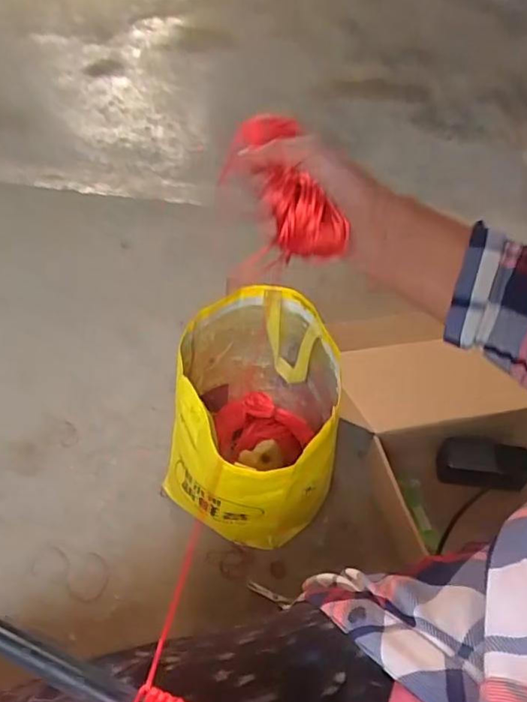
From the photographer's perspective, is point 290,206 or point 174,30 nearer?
point 290,206

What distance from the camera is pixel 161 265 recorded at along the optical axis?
1248 mm

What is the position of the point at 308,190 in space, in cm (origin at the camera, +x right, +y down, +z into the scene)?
(3.4, -11.9, 43.0)

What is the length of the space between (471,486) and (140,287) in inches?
32.03

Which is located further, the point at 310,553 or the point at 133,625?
the point at 310,553

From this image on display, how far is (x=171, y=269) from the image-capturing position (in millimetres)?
1221

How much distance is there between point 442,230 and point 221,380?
1.542 ft

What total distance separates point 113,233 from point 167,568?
82.7 centimetres

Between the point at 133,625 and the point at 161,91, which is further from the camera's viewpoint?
the point at 161,91

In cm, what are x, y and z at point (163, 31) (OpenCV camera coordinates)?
(-37.9, -119.1, 220.5)

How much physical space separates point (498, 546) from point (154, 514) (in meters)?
0.587

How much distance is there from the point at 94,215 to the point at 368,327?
68.3 cm

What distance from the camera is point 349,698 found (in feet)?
0.953

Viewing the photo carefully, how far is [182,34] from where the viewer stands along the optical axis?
2191mm

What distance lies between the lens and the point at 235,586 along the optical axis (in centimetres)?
70.3

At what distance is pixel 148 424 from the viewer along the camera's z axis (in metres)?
0.890

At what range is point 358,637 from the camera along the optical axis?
0.311 m

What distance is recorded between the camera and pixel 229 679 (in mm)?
325

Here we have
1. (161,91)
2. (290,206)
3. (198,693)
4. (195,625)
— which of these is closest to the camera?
(198,693)

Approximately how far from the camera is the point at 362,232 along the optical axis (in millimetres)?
435

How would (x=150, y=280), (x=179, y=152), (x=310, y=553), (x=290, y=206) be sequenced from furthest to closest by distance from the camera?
1. (x=179, y=152)
2. (x=150, y=280)
3. (x=310, y=553)
4. (x=290, y=206)

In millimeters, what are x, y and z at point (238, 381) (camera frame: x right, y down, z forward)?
(-39, 49, 849)

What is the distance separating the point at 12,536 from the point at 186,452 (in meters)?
0.312
